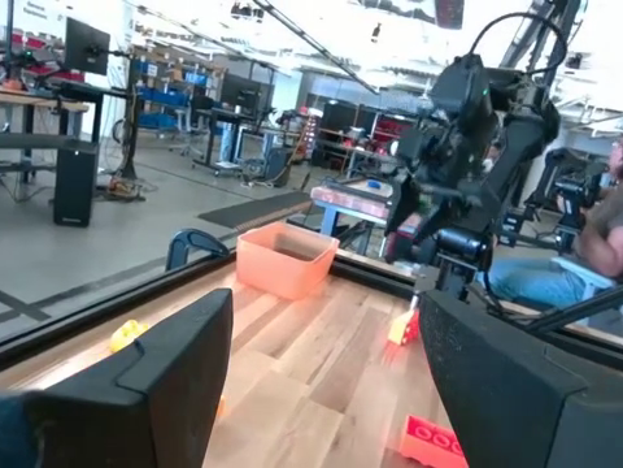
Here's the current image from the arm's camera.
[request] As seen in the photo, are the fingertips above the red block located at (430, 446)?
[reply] Yes.
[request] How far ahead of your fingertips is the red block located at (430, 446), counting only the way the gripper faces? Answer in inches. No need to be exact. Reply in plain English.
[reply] The approach depth from the fingertips to the red block located at (430, 446) is about 7 inches.
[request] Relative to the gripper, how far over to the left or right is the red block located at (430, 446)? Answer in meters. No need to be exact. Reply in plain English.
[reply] The side-to-side move that centers the gripper on the red block located at (430, 446) is 0.10 meters right.
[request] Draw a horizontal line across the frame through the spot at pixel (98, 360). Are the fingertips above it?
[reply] Yes.
